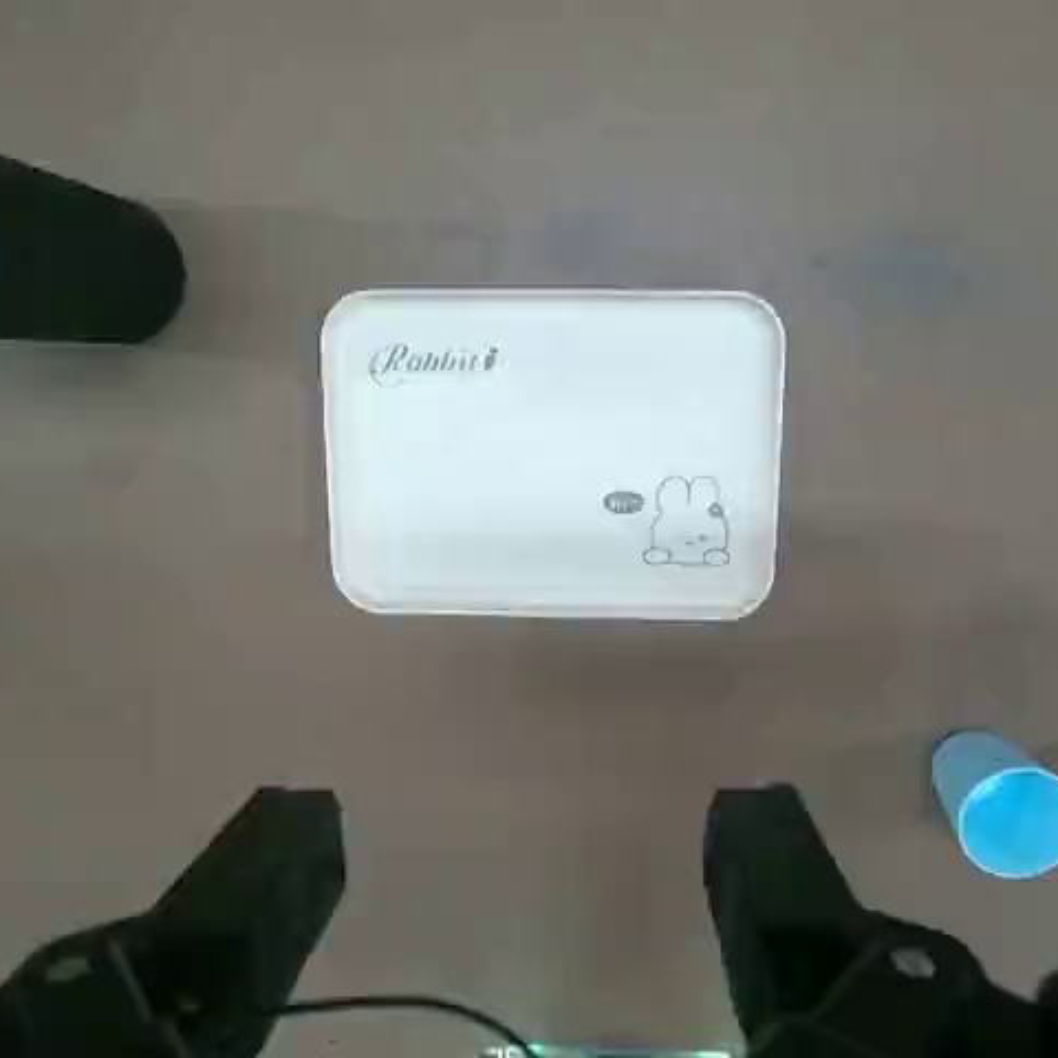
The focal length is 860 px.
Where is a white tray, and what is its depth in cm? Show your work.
Location: (554, 455)
Edge pixels: (325, 450), (779, 457)
Size in pixels = sqrt((779 - 325)^2 + (457 - 450)^2) = 454 px
True size: about 31.1 cm
Depth = focal length * true size / size in pixels = 860 * 31.1 / 454 = 58.9 cm
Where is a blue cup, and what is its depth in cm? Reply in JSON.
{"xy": [1006, 807], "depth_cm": 57.5}
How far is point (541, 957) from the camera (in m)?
0.66
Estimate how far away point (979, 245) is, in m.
0.55
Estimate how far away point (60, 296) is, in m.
0.46
